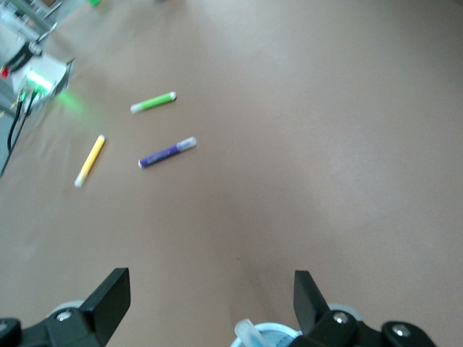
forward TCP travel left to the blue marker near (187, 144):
0.366 meters
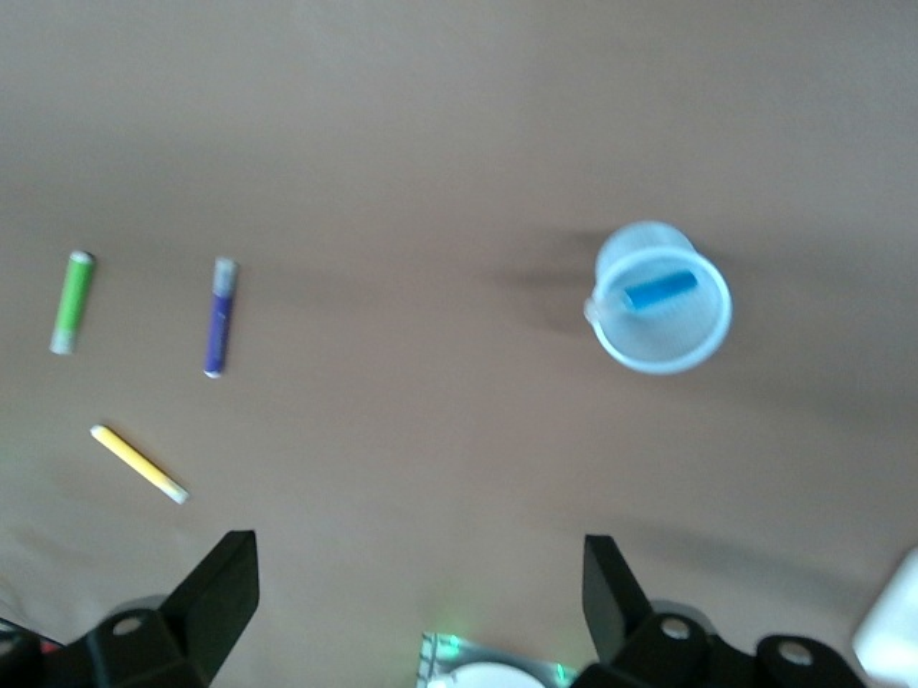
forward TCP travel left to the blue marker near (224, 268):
0.384 meters
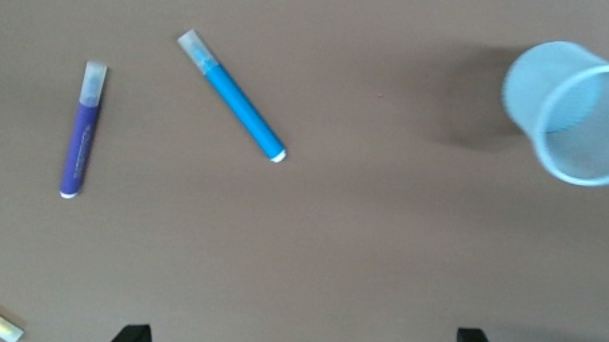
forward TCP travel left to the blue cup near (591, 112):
0.283 meters
